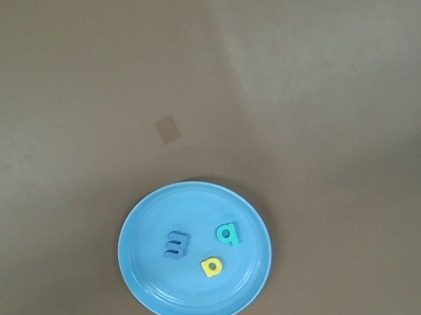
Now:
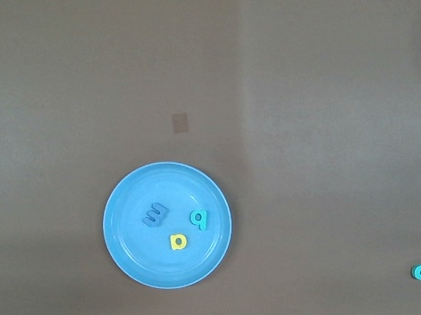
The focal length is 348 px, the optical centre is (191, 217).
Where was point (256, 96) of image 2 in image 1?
[250, 63]
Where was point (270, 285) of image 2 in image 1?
[333, 280]
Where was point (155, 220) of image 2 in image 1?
[179, 252]
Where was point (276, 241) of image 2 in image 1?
[327, 230]
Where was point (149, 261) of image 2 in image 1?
[187, 295]
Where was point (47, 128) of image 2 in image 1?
[23, 188]
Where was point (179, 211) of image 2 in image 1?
[202, 232]
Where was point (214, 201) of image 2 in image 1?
[239, 209]
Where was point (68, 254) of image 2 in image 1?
[98, 312]
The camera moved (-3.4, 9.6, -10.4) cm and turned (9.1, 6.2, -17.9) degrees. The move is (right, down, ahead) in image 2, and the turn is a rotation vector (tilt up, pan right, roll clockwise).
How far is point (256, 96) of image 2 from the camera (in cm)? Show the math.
In image 1: (250, 63)
Lens distortion: small
Corrected for the turn = (250, 63) rotated by (-9.1, -6.2, 17.9) degrees = (243, 144)
Parallax in y = 144 - 96 = 48 px
Pixels from centre = 144 - 217 = -73 px
Depth = (focal length * move down - pixels from centre * move ahead) / parallax = (348 * 9.6 - (-73) * (-10.4)) / 48 = (3340.8 - 759.2) / 48 = 2581.6 / 48 = 53.8 cm
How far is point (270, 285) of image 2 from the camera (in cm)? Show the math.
In image 1: (333, 280)
Lens distortion: small
Corrected for the turn = (333, 280) rotated by (-9.1, -6.2, 17.9) degrees = (262, 371)
Parallax in y = 371 - 285 = 86 px
Pixels from centre = 371 - 217 = 154 px
Depth = (focal length * move down - pixels from centre * move ahead) / parallax = (348 * 9.6 - 154 * (-10.4)) / 86 = (3340.8 - (-1601.6)) / 86 = 4942.4 / 86 = 57.5 cm
